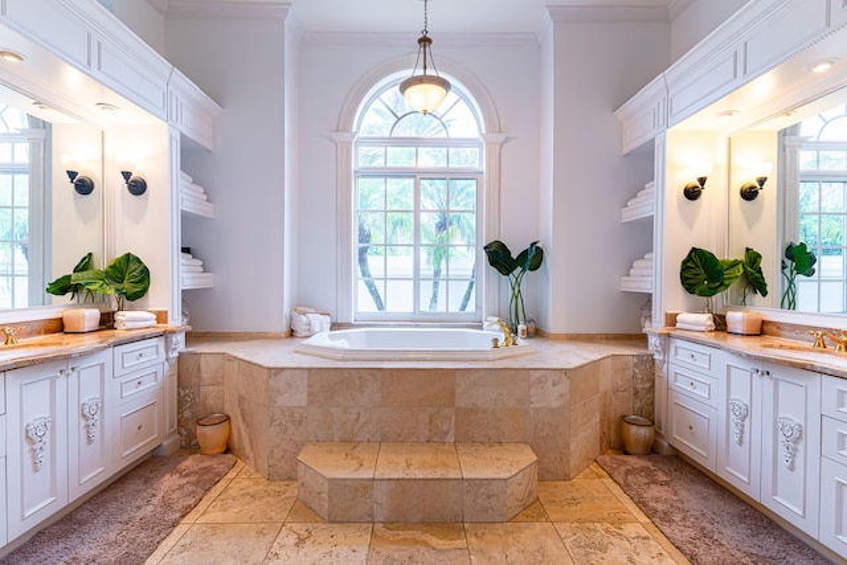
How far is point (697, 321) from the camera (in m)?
2.830
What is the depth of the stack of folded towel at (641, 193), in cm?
332.8
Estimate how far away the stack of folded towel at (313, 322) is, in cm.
370.5
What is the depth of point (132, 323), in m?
2.764
